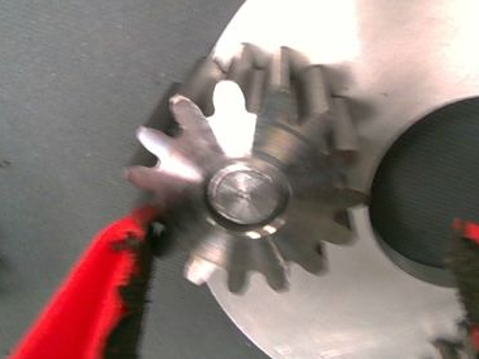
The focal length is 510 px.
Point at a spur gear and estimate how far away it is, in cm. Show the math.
Location: (249, 182)
Endpoints: (195, 70), (317, 273)
Apparent size = √((317 − 195)² + (273 − 70)²) = 237 px
True size ≈ 4.3 cm
Depth = focal length × true size ÷ apparent size = 510 × 4.3 ÷ 237 = 9.3 cm
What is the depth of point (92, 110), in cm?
12.4
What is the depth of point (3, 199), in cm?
13.5
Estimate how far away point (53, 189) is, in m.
0.133
